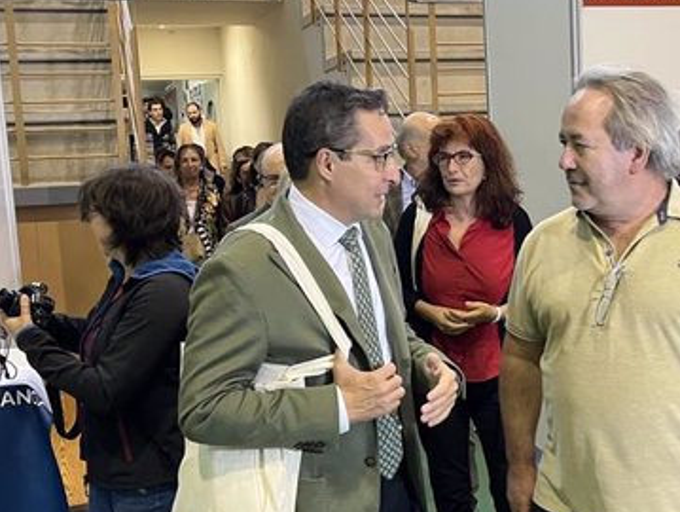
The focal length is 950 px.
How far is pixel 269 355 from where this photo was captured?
1567 mm

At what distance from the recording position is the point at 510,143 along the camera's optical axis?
168 inches

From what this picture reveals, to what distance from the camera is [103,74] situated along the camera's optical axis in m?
7.25

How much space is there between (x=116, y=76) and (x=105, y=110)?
1.48m

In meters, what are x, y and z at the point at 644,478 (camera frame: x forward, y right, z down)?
(1.55, 0.52, 0.38)

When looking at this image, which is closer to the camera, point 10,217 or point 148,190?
point 148,190

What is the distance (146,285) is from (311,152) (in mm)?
600

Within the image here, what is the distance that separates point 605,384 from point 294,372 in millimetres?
522

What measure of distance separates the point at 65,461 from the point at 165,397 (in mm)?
1910

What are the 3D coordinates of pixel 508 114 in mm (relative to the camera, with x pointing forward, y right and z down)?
(4263, 767, -643)

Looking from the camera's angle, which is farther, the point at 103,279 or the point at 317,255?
the point at 103,279

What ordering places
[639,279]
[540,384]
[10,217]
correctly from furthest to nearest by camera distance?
[10,217], [540,384], [639,279]

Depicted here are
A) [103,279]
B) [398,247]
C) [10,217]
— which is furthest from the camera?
[103,279]

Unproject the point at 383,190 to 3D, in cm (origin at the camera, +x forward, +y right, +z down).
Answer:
(162, 8, -11)

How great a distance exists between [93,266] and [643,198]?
4.17m

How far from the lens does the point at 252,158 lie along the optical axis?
15.6 ft

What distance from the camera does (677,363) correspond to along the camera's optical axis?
153 cm

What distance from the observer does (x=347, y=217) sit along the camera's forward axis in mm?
1643

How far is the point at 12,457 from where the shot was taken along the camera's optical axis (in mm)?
2245

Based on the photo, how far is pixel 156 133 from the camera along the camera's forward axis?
772 centimetres

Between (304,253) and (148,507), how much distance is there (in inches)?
34.0

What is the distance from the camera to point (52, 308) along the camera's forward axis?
2.28 meters
